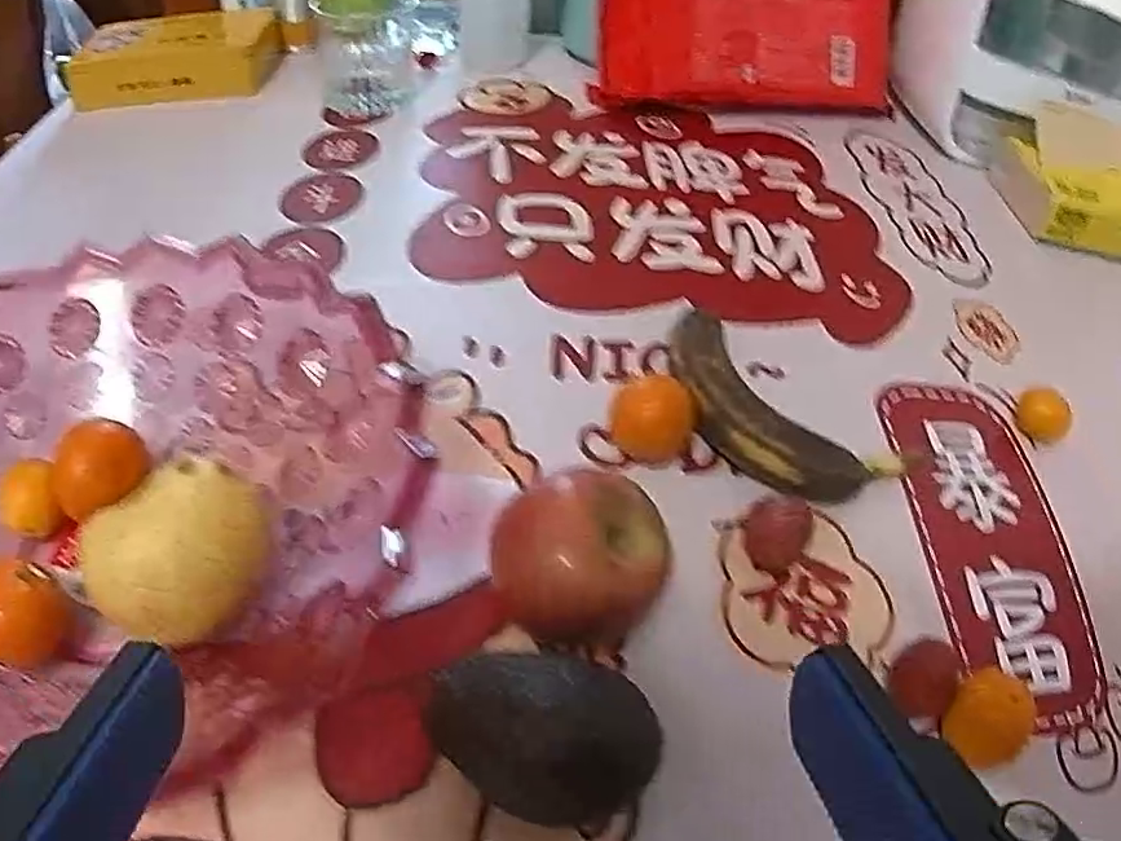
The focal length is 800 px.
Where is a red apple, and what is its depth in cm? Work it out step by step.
Pixel: (579, 551)
Edges: (491, 541), (672, 570)
Size in pixels = √((672 − 491)² + (570 − 541)²) = 183 px
True size ≈ 6.5 cm
Depth = focal length × true size / size in pixels = 800 × 6.5 / 183 = 28.4 cm
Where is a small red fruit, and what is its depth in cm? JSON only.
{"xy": [780, 531], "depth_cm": 30.6}
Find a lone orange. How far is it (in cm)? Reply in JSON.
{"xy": [1042, 412], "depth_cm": 36.2}
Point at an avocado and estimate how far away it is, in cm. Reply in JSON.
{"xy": [544, 734], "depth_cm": 22.4}
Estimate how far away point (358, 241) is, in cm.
47.0
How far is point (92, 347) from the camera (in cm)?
35.1
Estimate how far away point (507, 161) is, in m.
0.54
